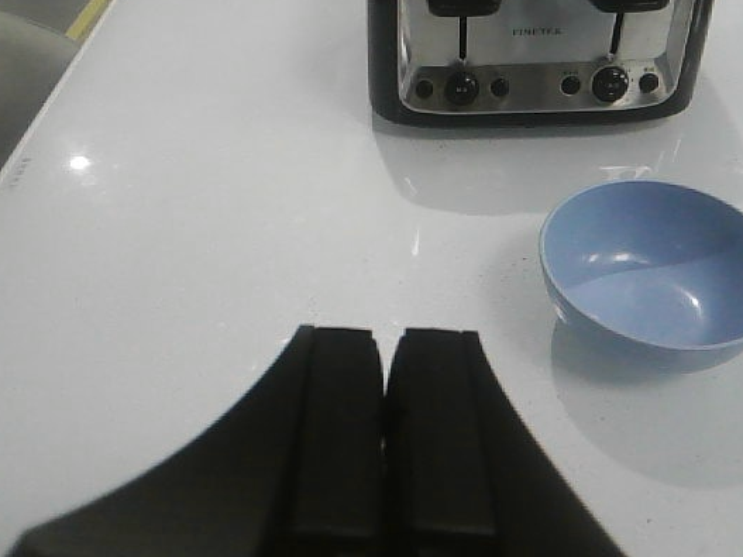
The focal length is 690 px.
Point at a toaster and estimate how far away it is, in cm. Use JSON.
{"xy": [511, 19], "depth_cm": 51.8}
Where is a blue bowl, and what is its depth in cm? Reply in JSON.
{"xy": [661, 274], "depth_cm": 45.0}
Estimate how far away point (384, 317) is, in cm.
44.8
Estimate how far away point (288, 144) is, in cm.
59.2
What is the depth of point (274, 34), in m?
0.74
